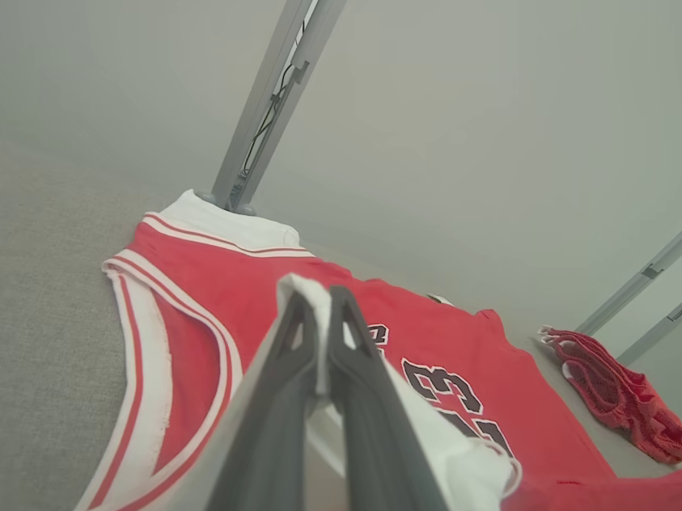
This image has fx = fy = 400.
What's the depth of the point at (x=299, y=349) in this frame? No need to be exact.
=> 8 centimeters
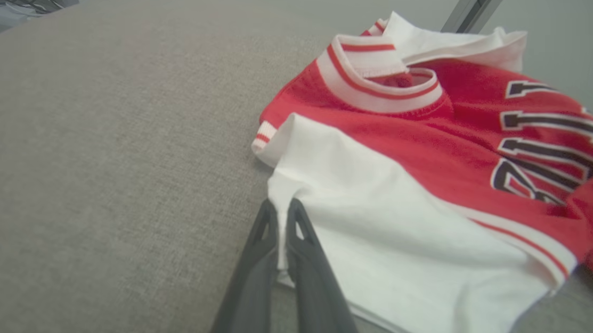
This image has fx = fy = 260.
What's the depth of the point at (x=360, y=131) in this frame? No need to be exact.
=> 16 centimeters
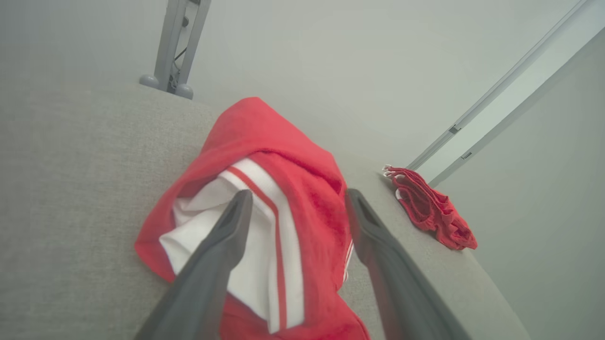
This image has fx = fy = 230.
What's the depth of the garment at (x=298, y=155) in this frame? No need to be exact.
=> 14 centimeters
